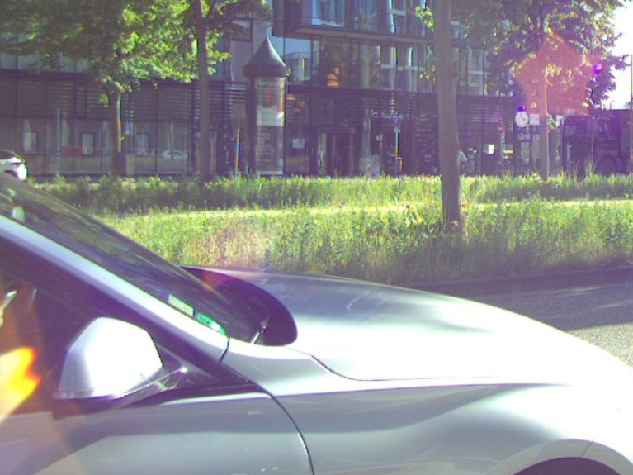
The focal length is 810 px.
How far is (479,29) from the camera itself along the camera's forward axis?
21065 mm

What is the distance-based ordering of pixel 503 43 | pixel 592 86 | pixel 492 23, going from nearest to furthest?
pixel 503 43, pixel 492 23, pixel 592 86

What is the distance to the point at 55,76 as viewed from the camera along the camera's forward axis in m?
42.3

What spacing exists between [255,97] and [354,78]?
19498 mm

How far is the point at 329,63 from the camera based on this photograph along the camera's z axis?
174 feet

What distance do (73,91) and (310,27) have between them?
516 inches

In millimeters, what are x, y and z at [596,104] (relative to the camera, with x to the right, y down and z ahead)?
(13857, -6272, 38559)

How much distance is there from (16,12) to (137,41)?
4424mm

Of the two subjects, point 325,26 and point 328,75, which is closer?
point 325,26

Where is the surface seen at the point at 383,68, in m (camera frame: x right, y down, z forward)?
(4.55, -11.02, 54.34)

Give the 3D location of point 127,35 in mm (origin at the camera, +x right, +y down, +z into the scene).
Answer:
(-5845, -6112, 26053)

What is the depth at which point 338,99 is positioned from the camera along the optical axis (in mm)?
47306

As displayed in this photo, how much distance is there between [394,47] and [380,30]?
23.7 ft

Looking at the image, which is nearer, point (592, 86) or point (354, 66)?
point (592, 86)

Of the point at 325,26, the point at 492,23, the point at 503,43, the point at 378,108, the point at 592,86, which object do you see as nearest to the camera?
the point at 503,43

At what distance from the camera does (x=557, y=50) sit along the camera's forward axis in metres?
22.6

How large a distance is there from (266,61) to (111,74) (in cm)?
543

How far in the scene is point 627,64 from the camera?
40.1 metres

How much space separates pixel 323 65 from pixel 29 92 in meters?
21.8

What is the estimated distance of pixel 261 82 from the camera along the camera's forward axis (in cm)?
2944

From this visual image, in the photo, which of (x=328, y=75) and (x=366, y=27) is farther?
(x=328, y=75)

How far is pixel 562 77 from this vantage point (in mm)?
34687

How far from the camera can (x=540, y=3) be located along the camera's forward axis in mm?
21545
